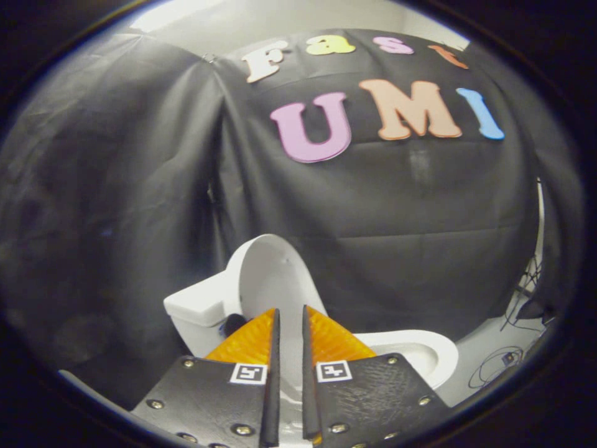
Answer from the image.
measured distance the tank at pixel (196, 308) to the surface at (369, 91) = 91.5cm.
Distance (the wall at pixel (137, 187), the surface at (286, 209)) = 54.8cm.
range to the wall at pixel (137, 187) = 43.7cm.
